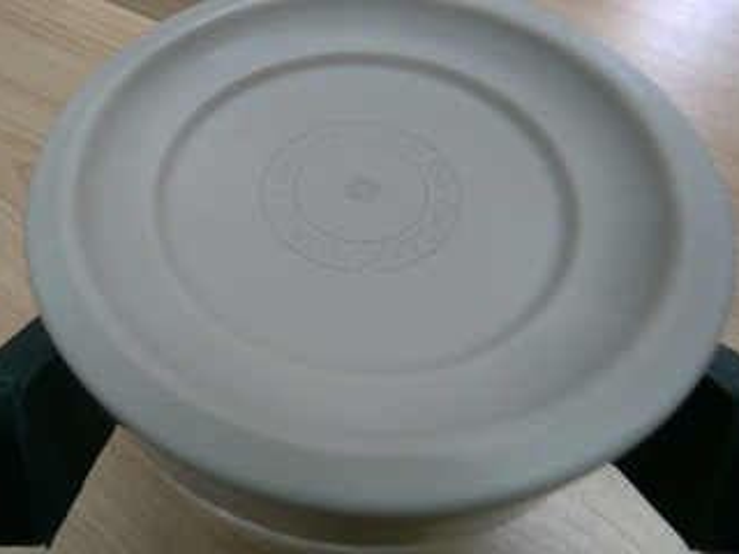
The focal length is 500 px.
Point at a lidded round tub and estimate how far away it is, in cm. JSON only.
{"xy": [379, 245], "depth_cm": 7.6}
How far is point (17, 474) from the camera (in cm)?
7.1
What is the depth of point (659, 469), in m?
0.078
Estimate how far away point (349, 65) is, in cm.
9.2
